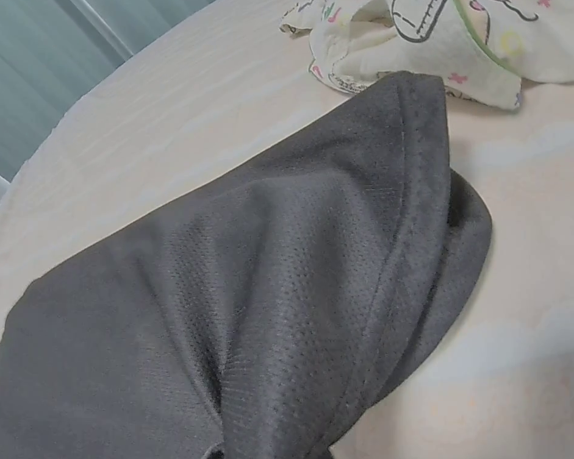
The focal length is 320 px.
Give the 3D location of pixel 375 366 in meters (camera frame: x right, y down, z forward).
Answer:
(0.033, 0.048, 0.106)

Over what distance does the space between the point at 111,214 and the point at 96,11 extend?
153.2cm

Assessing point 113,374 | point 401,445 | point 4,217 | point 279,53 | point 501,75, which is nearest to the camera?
point 401,445

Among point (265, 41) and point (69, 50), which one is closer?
point (265, 41)

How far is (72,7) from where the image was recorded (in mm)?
1126

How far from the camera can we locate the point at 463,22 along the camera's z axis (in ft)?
0.33

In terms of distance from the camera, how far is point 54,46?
125.1cm

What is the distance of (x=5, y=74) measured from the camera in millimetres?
1292

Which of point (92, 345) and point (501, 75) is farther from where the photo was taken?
point (92, 345)

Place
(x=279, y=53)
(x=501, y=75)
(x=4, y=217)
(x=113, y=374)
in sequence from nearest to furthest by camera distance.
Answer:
(x=501, y=75), (x=113, y=374), (x=279, y=53), (x=4, y=217)

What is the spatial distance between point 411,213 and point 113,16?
1.68 m

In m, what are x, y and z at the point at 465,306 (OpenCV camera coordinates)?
(0.071, 0.028, 0.115)

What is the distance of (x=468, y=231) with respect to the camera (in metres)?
0.12

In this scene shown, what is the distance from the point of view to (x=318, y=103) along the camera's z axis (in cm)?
20.6

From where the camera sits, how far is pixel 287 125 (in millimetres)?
205

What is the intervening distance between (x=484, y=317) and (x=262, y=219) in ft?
0.32

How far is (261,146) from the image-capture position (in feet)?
0.67

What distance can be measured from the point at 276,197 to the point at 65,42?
1.80 meters

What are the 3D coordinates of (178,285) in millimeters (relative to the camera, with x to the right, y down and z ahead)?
(-52, 26, 144)

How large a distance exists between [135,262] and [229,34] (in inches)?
17.38

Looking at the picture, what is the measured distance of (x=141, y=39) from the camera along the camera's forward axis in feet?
4.28

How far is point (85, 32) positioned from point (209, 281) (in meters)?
1.74

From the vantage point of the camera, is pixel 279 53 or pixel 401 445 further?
pixel 279 53
